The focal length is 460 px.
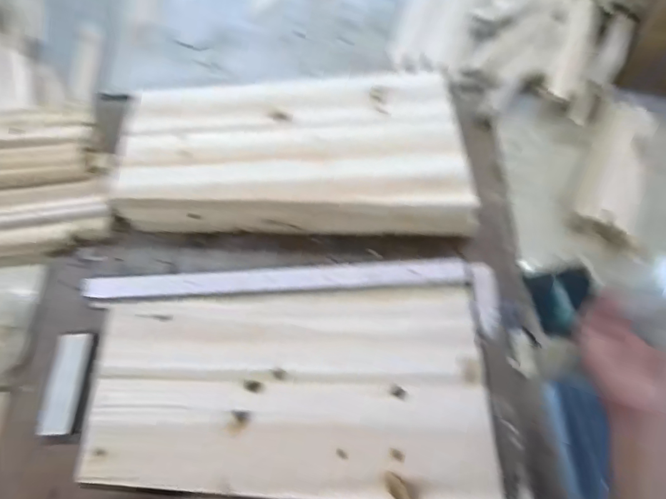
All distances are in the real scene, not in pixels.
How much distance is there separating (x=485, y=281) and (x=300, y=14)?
53.2cm

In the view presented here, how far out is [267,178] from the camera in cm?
57.0

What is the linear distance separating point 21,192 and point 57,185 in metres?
0.05

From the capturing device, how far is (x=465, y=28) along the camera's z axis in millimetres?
753

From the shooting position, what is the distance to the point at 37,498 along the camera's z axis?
449 mm

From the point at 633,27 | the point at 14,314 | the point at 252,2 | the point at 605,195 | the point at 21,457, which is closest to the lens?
the point at 21,457

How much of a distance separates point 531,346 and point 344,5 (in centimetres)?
60.8

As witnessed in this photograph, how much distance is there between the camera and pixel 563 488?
0.46 m

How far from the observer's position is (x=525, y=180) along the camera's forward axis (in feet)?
2.15

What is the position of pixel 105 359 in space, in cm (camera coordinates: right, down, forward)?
(-25.9, 12.5, 49.3)

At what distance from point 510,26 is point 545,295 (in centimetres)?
42.4

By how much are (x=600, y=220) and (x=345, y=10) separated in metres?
0.51

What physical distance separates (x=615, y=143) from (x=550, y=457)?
406mm

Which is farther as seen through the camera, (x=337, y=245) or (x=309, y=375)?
(x=337, y=245)

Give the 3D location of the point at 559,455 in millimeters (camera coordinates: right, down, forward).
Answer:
(226, 209, 474)

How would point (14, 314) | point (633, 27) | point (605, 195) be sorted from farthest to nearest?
point (633, 27) > point (605, 195) > point (14, 314)

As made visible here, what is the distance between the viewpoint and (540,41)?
0.70 m

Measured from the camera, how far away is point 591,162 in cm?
63.6

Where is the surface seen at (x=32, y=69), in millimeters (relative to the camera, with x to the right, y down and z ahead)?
(-460, -275, 674)

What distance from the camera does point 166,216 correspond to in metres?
0.54

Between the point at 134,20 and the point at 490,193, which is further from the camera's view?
the point at 134,20

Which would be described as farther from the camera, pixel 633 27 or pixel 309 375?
pixel 633 27

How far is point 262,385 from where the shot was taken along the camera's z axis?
1.604ft
